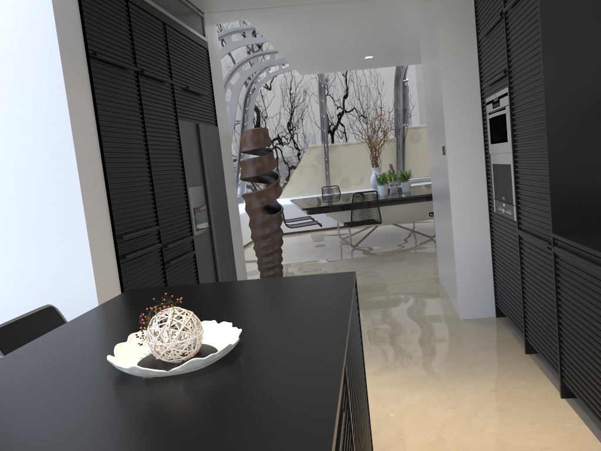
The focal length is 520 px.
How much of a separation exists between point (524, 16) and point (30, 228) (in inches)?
113

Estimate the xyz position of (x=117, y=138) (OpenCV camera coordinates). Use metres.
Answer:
(-1.13, -0.53, 3.21)

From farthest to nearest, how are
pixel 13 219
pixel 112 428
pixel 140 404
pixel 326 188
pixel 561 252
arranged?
pixel 326 188, pixel 13 219, pixel 561 252, pixel 140 404, pixel 112 428

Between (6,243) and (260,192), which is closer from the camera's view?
(6,243)

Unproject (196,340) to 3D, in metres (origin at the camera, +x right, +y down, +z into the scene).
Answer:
(-0.26, 0.29, 1.30)

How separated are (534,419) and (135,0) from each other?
354 cm

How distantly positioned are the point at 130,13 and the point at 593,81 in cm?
286

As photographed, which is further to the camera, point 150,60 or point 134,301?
point 150,60

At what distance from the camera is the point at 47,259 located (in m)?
2.86

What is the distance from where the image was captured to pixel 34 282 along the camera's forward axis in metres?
2.90

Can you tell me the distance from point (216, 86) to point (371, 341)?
9.97 ft

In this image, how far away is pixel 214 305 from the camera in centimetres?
185

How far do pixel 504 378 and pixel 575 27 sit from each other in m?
1.88

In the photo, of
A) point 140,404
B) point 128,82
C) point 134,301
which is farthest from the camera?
point 128,82

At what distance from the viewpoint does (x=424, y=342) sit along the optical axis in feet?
12.1

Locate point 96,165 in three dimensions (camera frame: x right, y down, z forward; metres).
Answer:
(-1.16, -0.34, 2.95)

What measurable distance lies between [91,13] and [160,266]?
65.1 inches

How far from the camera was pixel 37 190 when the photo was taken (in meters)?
2.82

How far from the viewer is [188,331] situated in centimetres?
140

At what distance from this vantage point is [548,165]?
253cm

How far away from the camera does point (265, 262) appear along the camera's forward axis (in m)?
6.18

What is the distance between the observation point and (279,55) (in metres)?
8.86

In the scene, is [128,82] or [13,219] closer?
[13,219]
